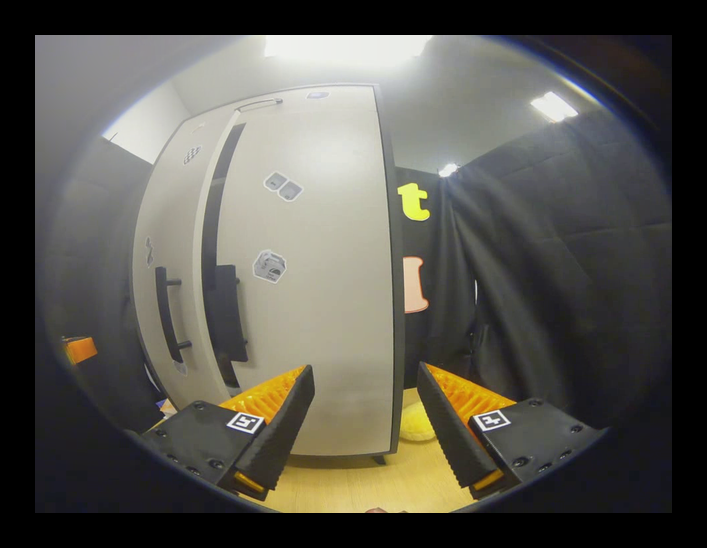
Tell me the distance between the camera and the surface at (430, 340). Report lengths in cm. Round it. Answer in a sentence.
The z-distance from the camera to the surface at (430, 340) is 100 centimetres.
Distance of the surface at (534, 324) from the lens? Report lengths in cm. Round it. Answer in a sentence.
Looking through the camera, the surface at (534, 324) is about 58 centimetres away.
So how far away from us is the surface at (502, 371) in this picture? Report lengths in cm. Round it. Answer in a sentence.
The picture puts the surface at (502, 371) at a depth of 69 centimetres.
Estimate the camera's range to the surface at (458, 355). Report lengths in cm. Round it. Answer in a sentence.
From the viewpoint of this photo, the surface at (458, 355) is 93 centimetres away.
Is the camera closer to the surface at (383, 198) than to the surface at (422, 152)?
Yes.
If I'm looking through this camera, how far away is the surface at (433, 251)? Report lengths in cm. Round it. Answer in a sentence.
The distance from the camera to the surface at (433, 251) is 106 centimetres.
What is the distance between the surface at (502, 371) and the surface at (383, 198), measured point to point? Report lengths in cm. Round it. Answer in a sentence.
A straight line from the surface at (502, 371) to the surface at (383, 198) would be 98 centimetres long.
